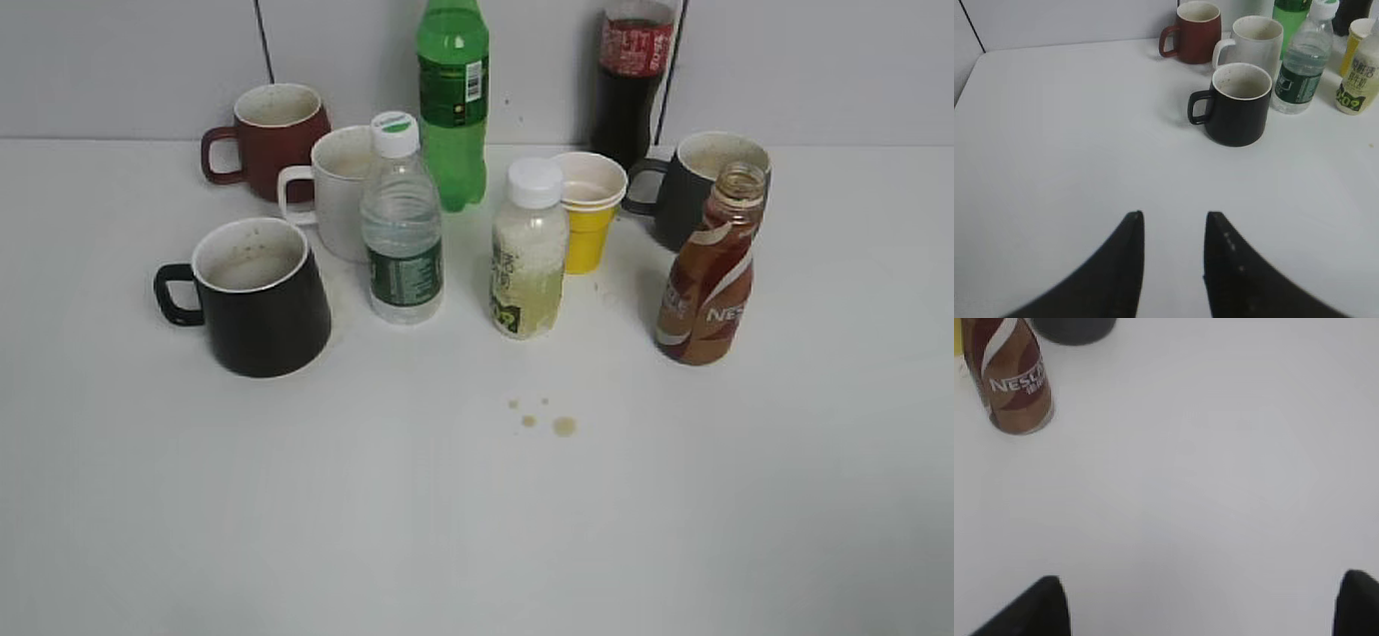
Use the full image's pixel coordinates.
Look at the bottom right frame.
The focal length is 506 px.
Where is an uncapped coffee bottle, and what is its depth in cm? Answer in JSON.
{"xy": [1008, 370], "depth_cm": 38.9}
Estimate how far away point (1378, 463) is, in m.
0.44
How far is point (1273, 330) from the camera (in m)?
0.53
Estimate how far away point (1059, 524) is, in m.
0.39
